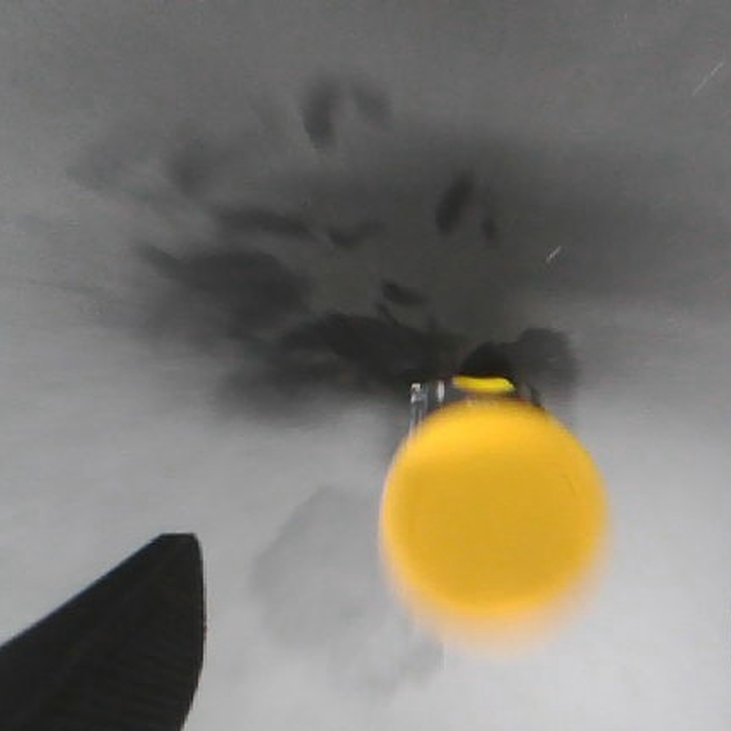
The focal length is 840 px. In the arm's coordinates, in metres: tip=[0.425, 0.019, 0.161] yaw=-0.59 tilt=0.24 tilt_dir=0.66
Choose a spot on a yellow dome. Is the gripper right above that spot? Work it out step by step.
Yellow dome: at (494, 499)
Spot straight below the gripper: (469, 568)
Offset right in the image ≈ 0.004 m
Offset up in the image ≈ 0.010 m
Image right, in the arm's axes = (cos(yaw), sin(yaw)) = (cos(-0.59), sin(-0.59)) = (0.831, -0.556)
Image up, in the arm's axes = (-sin(yaw), cos(yaw)) = (0.556, 0.831)
Move = offset right * image right + offset up * image up = 0.004 * (0.831, -0.556) + 0.010 * (0.556, 0.831) = (0.009, 0.006) m
New position = tip + move = (0.425, 0.019) + (0.009, 0.006) = (0.434, 0.025) m
Length of the move = sqrt(0.009^2 + 0.006^2) = 0.011 m
Lined up (within 0.02 m)? 0.011 < 0.02, so yes
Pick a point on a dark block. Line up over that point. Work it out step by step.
Dark block: at (60, 725)
Spot straight below the gripper: (469, 568)
Offset right in the image ≈ -0.042 m
Offset up in the image ≈ 0.003 m
Image right, in the arm's axes = (cos(yaw), sin(yaw)) = (cos(-0.59), sin(-0.59)) = (0.831, -0.556)
Image up, in the arm's axes = (-sin(yaw), cos(yaw)) = (0.556, 0.831)
Move = offset right * image right + offset up * image up = -0.042 * (0.831, -0.556) + 0.003 * (0.556, 0.831) = (-0.033, 0.026) m
New position = tip + move = (0.425, 0.019) + (-0.033, 0.026) = (0.392, 0.045) m
Length of the move = sqrt((-0.033)^2 + 0.026^2) = 0.042 m
Lined up before moving (within 0.02 m)? 0.042 >= 0.02, so no
